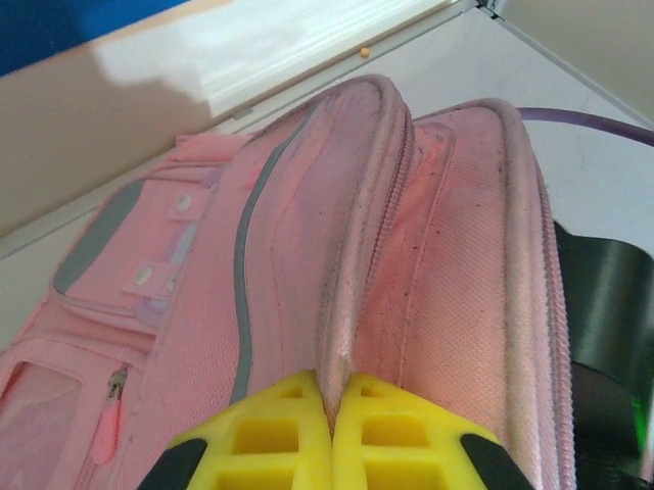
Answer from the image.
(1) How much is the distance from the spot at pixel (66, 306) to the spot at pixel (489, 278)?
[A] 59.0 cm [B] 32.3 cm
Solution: [B]
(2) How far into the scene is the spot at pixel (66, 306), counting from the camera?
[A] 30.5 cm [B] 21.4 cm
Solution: [A]
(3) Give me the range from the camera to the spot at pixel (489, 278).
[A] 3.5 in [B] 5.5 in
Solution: [A]
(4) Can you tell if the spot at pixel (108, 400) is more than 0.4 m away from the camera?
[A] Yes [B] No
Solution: [B]
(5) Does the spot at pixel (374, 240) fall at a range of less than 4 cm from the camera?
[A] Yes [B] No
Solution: [B]
